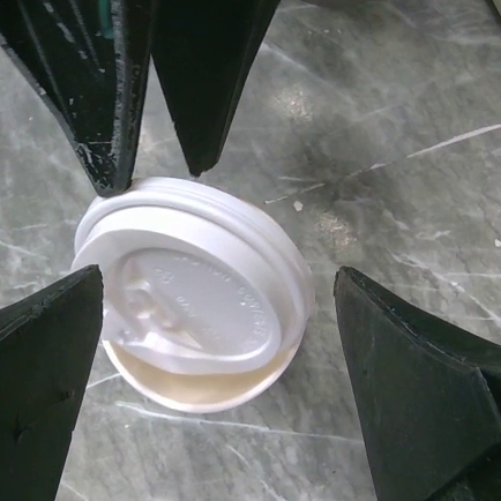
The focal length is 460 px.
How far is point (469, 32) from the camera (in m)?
0.297
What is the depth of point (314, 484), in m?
0.263
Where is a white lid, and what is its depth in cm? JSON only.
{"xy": [209, 292], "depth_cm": 15.0}
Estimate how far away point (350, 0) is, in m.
0.313
